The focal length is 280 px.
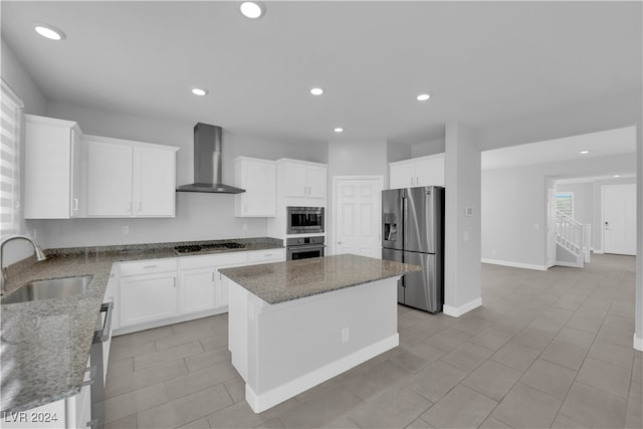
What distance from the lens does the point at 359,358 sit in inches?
100

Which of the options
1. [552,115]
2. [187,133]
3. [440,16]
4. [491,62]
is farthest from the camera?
[187,133]

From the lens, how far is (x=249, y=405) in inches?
79.6

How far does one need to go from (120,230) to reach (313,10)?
136 inches

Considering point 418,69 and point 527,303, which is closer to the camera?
point 418,69

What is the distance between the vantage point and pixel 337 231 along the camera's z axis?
4738mm

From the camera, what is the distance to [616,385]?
2254 millimetres

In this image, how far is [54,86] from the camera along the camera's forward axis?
2758 mm

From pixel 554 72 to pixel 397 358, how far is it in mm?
2962

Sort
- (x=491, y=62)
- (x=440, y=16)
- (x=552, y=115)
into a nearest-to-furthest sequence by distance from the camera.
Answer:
(x=440, y=16), (x=491, y=62), (x=552, y=115)

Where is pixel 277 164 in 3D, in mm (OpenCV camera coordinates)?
(-709, -815, 4492)

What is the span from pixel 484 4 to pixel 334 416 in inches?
111

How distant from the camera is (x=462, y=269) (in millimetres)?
3881

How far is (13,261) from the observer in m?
2.25

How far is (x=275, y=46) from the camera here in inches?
82.7

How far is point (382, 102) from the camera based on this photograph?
10.4ft

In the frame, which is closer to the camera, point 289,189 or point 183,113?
point 183,113

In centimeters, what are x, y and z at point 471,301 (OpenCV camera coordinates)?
(219, 127, 404)

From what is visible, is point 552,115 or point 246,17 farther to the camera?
point 552,115

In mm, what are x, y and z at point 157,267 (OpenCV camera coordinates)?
(-1925, 624, 3242)

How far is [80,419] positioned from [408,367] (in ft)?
7.57

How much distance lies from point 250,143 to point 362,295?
126 inches

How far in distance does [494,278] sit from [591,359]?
10.9ft
